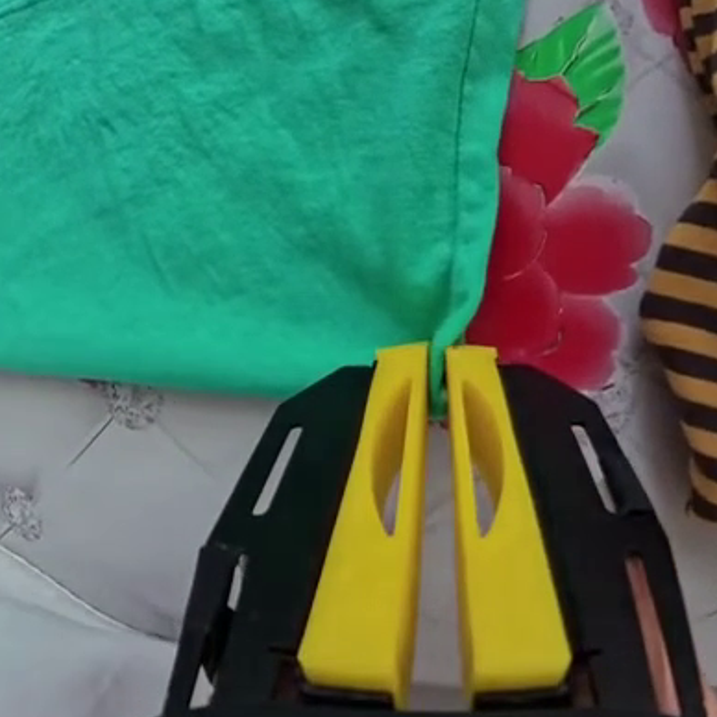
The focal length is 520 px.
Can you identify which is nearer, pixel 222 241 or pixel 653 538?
pixel 653 538

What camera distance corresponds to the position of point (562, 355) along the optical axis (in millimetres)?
167

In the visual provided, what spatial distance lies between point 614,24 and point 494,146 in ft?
0.207

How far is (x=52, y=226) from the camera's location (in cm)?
20.5

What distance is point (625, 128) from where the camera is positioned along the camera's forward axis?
0.483 ft

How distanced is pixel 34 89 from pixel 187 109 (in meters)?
0.089

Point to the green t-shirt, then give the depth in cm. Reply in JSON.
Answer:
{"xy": [133, 106], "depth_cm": 18.4}

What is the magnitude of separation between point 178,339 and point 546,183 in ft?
0.471

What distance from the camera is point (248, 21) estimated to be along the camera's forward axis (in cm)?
16.7

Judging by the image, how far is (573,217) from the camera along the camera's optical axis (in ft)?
0.519

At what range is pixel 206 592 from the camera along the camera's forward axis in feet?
0.234

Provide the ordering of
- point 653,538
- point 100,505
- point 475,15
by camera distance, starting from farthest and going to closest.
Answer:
point 100,505, point 475,15, point 653,538

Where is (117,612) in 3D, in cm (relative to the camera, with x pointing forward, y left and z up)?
(24.5, 13.2, -13.4)

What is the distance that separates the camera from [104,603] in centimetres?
24.6

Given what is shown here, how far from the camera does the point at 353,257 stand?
0.173 meters

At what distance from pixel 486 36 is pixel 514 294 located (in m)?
0.087

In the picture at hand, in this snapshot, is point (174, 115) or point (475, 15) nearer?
point (475, 15)

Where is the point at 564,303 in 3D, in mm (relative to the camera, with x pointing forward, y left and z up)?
(164, -69, 19)
